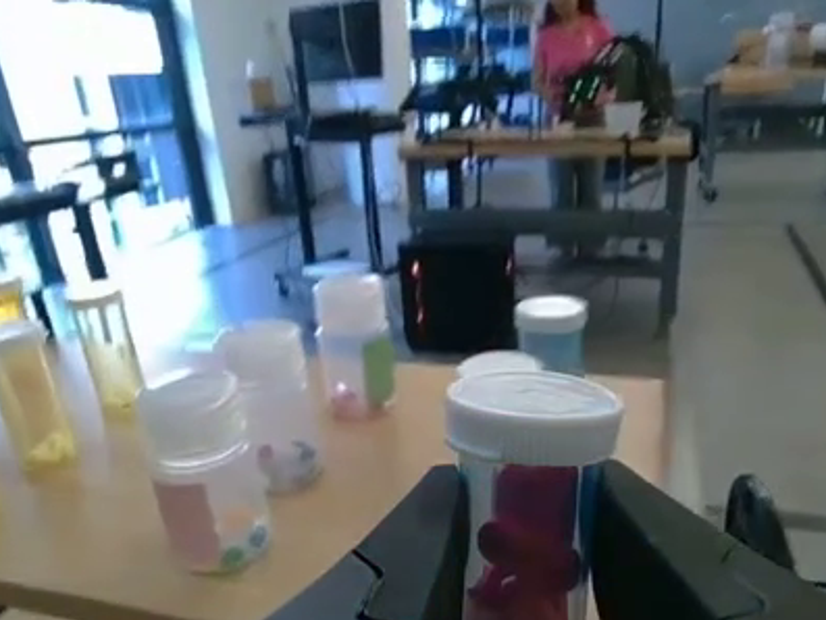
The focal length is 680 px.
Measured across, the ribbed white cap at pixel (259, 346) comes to 1.2 inches.
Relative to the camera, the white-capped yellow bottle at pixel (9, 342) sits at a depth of 10.3 inches.
